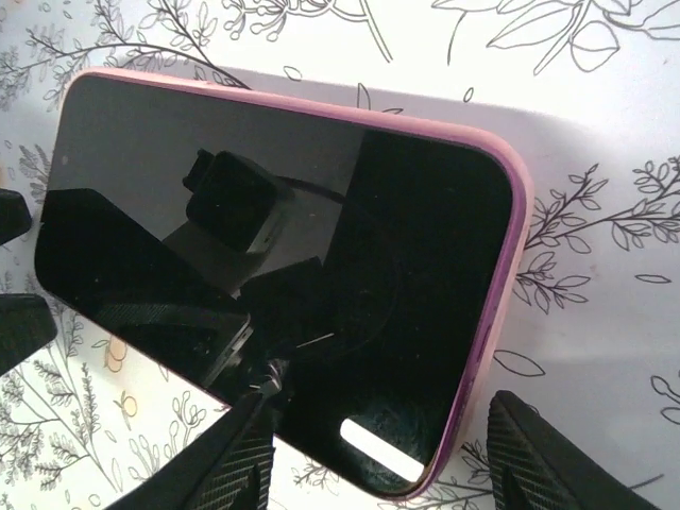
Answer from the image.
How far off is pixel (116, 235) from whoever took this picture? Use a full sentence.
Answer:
The range from the camera to pixel (116, 235) is 14 centimetres.
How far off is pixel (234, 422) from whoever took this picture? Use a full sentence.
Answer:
The range from the camera to pixel (234, 422) is 8 centimetres.
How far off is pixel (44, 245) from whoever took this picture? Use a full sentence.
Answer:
The range from the camera to pixel (44, 245) is 16 centimetres.
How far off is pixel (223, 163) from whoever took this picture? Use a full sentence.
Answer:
The range from the camera to pixel (223, 163) is 12 centimetres.
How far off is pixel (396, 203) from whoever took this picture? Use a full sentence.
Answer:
The range from the camera to pixel (396, 203) is 9 centimetres.
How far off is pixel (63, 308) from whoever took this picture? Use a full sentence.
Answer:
The range from the camera to pixel (63, 308) is 18 centimetres.
